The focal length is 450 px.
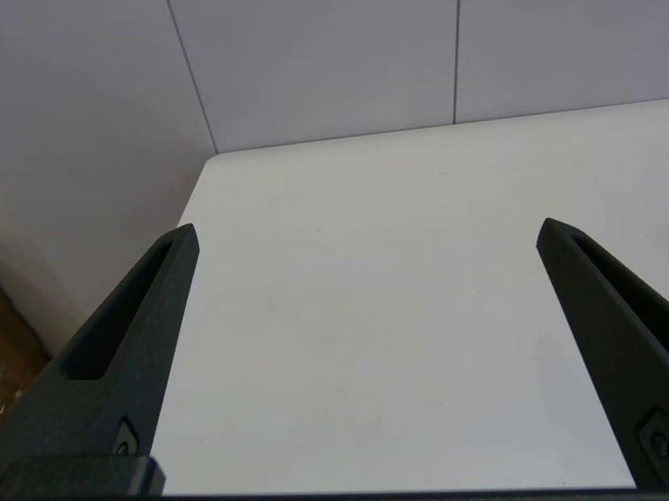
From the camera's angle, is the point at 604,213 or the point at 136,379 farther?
the point at 604,213

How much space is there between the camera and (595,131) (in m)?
0.66

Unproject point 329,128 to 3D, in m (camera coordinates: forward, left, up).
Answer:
(0.742, 0.007, 0.201)

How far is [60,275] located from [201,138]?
1.528 ft

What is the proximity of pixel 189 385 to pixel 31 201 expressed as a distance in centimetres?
63.5

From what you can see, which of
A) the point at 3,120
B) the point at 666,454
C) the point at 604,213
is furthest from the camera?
the point at 3,120

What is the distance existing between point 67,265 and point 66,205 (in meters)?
0.16

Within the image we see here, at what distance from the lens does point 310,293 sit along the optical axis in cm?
47.1

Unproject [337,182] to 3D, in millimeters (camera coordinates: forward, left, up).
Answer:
(635, -5, 95)

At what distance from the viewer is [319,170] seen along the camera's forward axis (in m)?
0.67

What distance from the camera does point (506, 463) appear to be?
31.4 cm

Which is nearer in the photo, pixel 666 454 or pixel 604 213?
pixel 666 454

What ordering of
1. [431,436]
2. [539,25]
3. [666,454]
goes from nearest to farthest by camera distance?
1. [666,454]
2. [431,436]
3. [539,25]

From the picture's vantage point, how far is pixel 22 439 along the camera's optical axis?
64 mm

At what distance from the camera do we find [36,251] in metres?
0.98

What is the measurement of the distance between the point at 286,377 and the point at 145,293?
1.028ft

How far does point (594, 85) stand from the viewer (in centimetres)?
70.0

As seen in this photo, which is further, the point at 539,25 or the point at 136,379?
the point at 539,25

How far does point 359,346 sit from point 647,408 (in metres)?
0.34

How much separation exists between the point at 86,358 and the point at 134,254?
2.961ft

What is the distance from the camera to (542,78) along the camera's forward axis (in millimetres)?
693

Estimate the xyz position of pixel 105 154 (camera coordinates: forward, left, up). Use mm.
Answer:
(767, 388, 162)

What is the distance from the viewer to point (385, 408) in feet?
1.18
